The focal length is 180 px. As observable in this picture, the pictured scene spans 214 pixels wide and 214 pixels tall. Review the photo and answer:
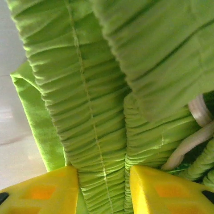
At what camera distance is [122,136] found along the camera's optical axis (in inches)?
3.11

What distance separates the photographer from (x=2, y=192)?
0.206 ft

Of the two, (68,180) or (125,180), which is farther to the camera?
(125,180)

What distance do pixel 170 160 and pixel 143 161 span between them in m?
0.01

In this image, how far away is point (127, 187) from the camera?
0.312 feet

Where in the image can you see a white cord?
[195, 139]

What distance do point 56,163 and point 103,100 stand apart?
4.6 centimetres

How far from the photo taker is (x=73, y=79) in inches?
2.48

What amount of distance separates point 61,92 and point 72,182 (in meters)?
0.04

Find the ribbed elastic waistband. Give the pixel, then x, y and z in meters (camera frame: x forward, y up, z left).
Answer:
(94, 133), at (0.075, -0.012, 0.006)

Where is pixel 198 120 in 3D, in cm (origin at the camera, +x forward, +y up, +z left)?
(6.8, -0.5, -3.5)

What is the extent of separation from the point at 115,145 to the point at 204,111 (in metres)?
0.04

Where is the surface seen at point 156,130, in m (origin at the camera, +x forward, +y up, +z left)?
(0.071, -0.009, -0.020)

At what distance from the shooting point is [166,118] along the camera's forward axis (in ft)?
0.23

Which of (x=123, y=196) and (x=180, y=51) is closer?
(x=180, y=51)

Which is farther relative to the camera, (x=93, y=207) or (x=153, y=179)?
(x=93, y=207)

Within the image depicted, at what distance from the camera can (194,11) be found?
1.85 inches

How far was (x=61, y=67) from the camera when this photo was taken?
0.06 metres

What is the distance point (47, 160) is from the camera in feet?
0.29
